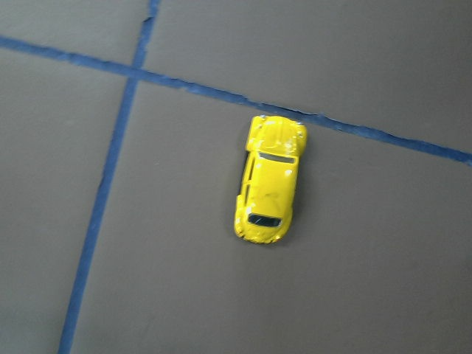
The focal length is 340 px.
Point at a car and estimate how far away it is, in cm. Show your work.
Location: (276, 144)
Opposite edges: (257, 243), (281, 116)
Span in pixels = √((281 - 257)² + (243 - 116)²) = 129 px
Actual span ≈ 10.7 cm
Distance from the camera = focal length · actual span / span in pixels = 340 · 10.7 / 129 = 28.2 cm
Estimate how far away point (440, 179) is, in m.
0.31
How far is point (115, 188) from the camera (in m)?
0.29
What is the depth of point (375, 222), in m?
0.30
